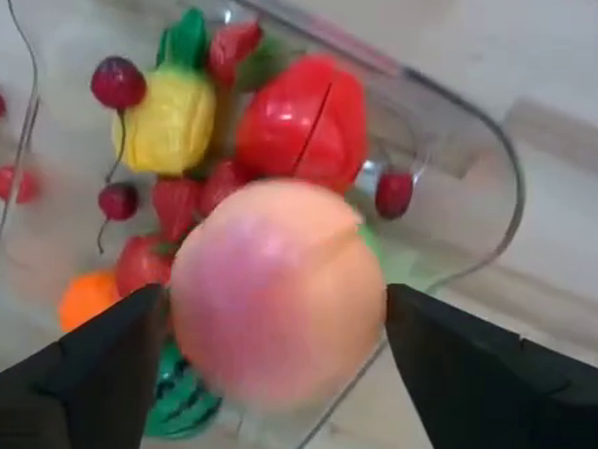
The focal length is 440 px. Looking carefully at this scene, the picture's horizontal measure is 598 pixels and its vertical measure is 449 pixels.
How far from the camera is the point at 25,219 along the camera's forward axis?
0.284 m

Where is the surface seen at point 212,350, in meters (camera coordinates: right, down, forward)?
(-0.019, 0.028, 0.095)

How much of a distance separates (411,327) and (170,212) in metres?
0.145

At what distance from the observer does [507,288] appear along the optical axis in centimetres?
24.3

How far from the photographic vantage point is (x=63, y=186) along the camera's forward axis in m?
0.270

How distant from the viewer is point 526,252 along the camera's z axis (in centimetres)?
23.6

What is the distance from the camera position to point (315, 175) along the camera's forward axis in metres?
0.189

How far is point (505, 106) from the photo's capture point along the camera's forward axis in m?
0.217

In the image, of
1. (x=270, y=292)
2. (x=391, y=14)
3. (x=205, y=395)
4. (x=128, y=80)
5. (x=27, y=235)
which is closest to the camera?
(x=270, y=292)

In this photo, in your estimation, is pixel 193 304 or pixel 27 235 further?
pixel 27 235

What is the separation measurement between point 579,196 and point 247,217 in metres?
0.193

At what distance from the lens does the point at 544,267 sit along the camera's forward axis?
23.7 centimetres

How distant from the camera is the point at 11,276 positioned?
11.90 inches

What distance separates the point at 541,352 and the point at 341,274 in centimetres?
3.6

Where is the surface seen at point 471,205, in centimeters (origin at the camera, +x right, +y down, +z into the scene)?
(8.5, -0.9, 23.3)

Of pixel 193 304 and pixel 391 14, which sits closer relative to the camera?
pixel 193 304

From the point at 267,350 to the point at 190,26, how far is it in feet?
0.555

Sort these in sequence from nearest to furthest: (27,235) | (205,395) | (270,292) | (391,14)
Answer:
(270,292) → (391,14) → (205,395) → (27,235)

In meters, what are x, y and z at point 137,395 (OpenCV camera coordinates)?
(-0.030, 0.032, 0.079)

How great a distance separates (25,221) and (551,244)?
12.44 inches

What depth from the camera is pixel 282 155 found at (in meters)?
0.187

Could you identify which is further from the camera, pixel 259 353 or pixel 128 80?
pixel 128 80

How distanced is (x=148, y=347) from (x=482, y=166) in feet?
0.629
